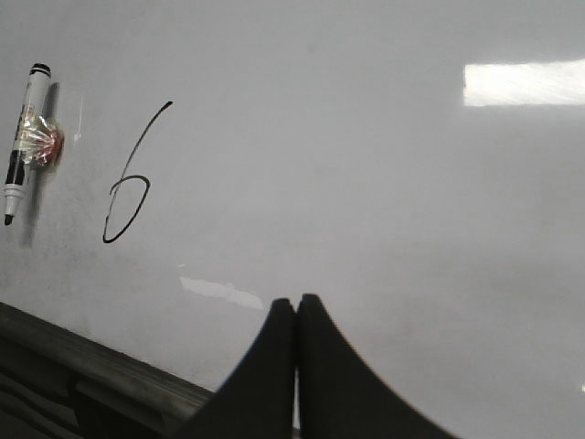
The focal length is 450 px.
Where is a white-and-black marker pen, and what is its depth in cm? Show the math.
Position in the image: (39, 78)
Endpoints: (7, 224), (42, 64)
Apparent span = sqrt((42 - 7)**2 + (224 - 64)**2) = 164 px
Real span ~ 13.9 cm
Depth = focal length * real span / apparent span = 450 * 13.9 / 164 = 38.1 cm
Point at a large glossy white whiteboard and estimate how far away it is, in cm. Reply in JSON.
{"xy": [320, 160], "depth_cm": 25.5}
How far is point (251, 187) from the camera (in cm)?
27.3
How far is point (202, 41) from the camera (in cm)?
32.8
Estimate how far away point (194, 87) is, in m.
0.319
